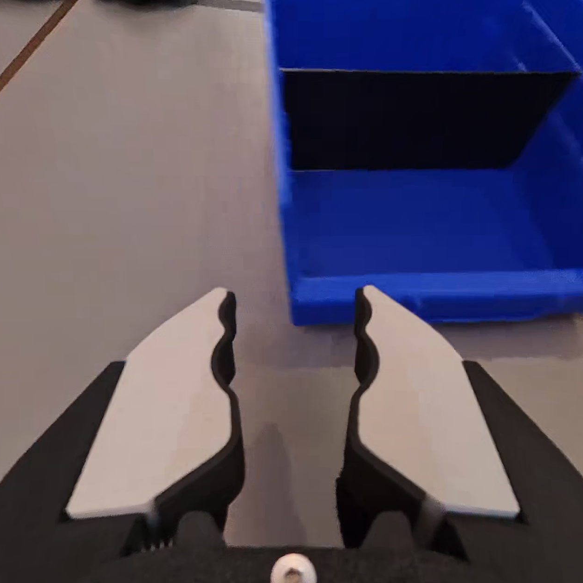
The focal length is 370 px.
Between point <114, 71> and the blue bin located at <481, 211>, the more distant from the lens is point <114, 71>.
The distance between the lens and the black divider located at <408, 119> is 0.268 meters.
The z-distance from the camera to point <407, 322> is 0.104 meters.
The depth gap between point <581, 458> and the farther point <84, 90> is 0.165 meters.
Of point <181, 205> and point <22, 369>, the one with the larger depth is point <181, 205>.
The distance from the camera to point <571, 453> is 0.192 meters.
